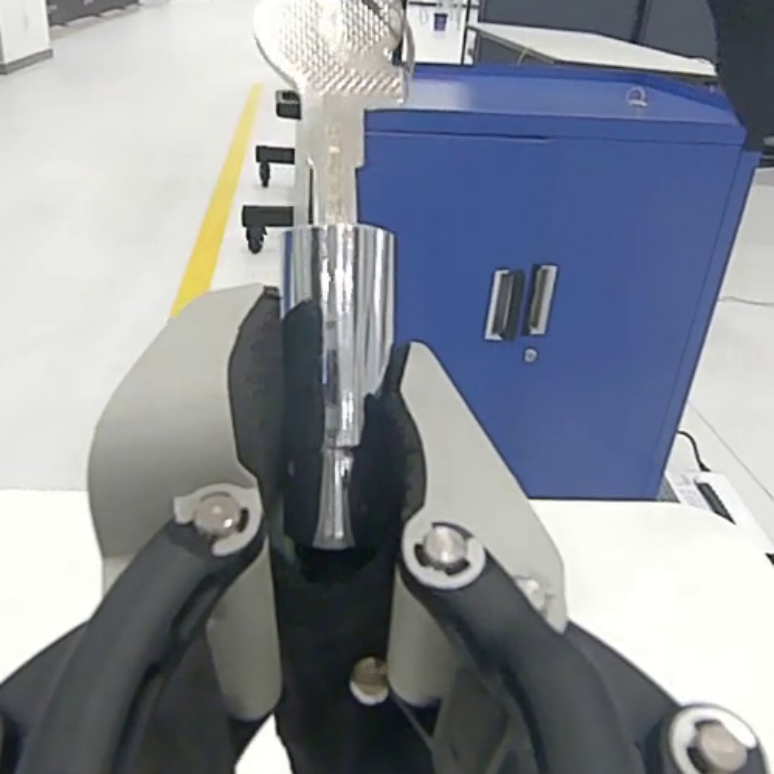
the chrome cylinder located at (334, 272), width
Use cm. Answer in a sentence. Edge to edge, the chrome cylinder located at (334, 272) spans 1.4cm.
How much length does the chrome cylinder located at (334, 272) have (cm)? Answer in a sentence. Taking its longest dimension, the chrome cylinder located at (334, 272) measures about 5.0cm.
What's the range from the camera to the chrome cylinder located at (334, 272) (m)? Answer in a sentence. The camera is separated from the chrome cylinder located at (334, 272) by 0.117m.
